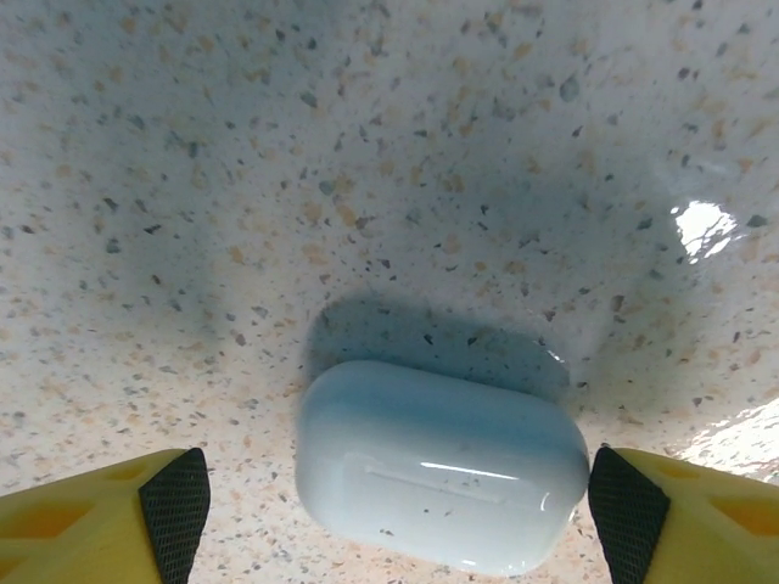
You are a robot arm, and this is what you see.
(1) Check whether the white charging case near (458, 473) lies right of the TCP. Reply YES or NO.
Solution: YES
